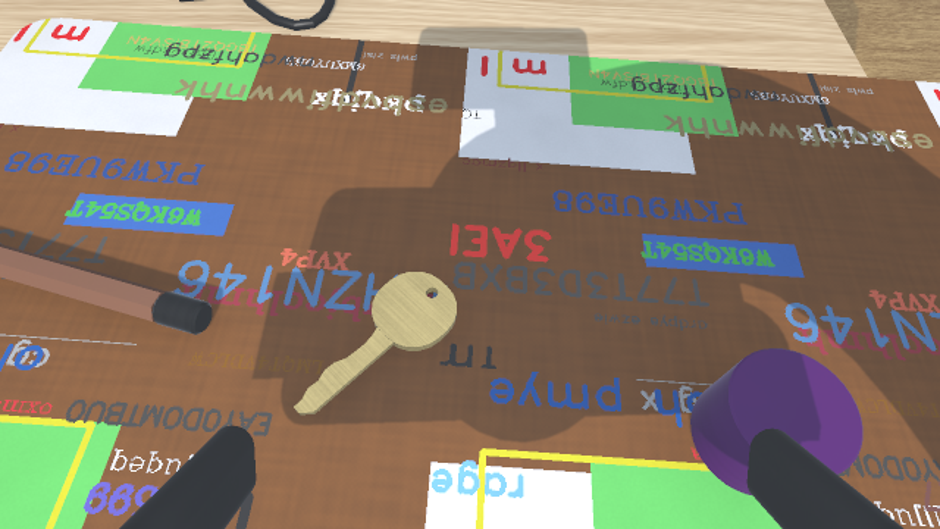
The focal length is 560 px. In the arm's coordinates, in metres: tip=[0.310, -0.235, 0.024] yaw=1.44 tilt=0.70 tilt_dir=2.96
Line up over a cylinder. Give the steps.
Cylinder: at (774, 403)
Spot straight below the gripper: (489, 489)
Error right in the image: about 0.071 m
Error up in the image: about 0.016 m
Image right, in the arm's axes = (cos(yaw), sin(yaw)) = (cos(1.44), sin(1.44)) = (0.130, 0.991)
Image up, in the arm's axes = (-sin(yaw), cos(yaw)) = (-0.991, 0.130)
Move = error right * image right + error up * image up = 0.071 * (0.130, 0.991) + 0.016 * (-0.991, 0.130) = (-0.007, 0.072) m
Goal = tip + move = (0.310, -0.235) + (-0.007, 0.072) = (0.303, -0.163) m
Length of the move = sqrt((-0.007)^2 + 0.072^2) = 0.072 m
Lined up before the move (within 0.02 m)? 0.072 >= 0.02, so no
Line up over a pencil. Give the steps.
Pencil: at (106, 290)
Spot straight below the gripper: (489, 489)
Error right in the image: about -0.119 m
Error up in the image: about 0.054 m
Image right, in the arm's axes = (cos(yaw), sin(yaw)) = (cos(1.44), sin(1.44)) = (0.130, 0.991)
Image up, in the arm's axes = (-sin(yaw), cos(yaw)) = (-0.991, 0.130)
Move = error right * image right + error up * image up = -0.119 * (0.130, 0.991) + 0.054 * (-0.991, 0.130) = (-0.069, -0.111) m
Goal = tip + move = (0.310, -0.235) + (-0.069, -0.111) = (0.241, -0.346) m
Length of the move = sqrt((-0.069)^2 + (-0.111)^2) = 0.131 m
Lined up before the move (within 0.02 m)? 0.131 >= 0.02, so no
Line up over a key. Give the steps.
Key: at (395, 326)
Spot straight below the gripper: (489, 489)
Error right in the image: about -0.030 m
Error up in the image: about 0.047 m
Image right, in the arm's axes = (cos(yaw), sin(yaw)) = (cos(1.44), sin(1.44)) = (0.130, 0.991)
Image up, in the arm's axes = (-sin(yaw), cos(yaw)) = (-0.991, 0.130)
Move = error right * image right + error up * image up = -0.030 * (0.130, 0.991) + 0.047 * (-0.991, 0.130) = (-0.050, -0.024) m
Goal = tip + move = (0.310, -0.235) + (-0.050, -0.024) = (0.260, -0.259) m
Length of the move = sqrt((-0.050)^2 + (-0.024)^2) = 0.055 m
Lined up before the move (within 0.02 m)? 0.055 >= 0.02, so no
